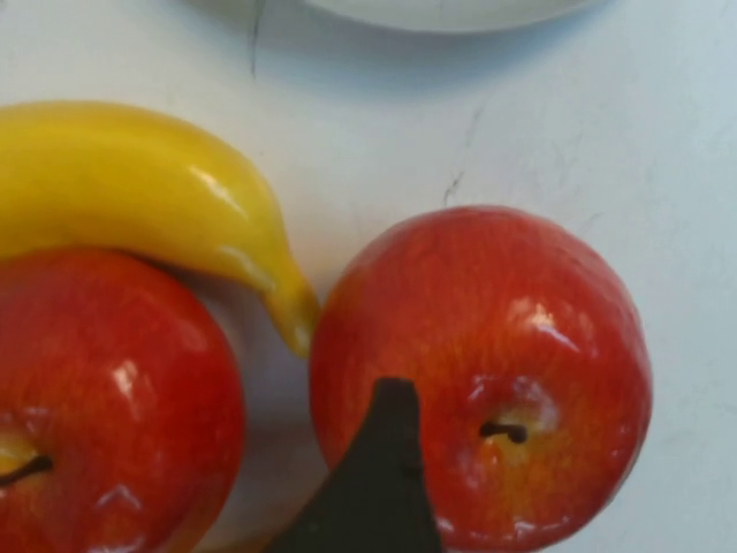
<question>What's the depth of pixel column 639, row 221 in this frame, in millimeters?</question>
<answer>199 millimeters</answer>
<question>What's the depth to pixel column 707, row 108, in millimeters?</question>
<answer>194 millimeters</answer>
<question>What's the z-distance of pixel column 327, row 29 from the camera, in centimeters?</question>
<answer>18.9 centimeters</answer>
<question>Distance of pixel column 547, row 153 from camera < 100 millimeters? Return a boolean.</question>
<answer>false</answer>
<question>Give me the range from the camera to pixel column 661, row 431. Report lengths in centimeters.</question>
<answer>21.1 centimeters</answer>
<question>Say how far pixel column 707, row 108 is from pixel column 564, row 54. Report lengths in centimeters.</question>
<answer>4.3 centimeters</answer>
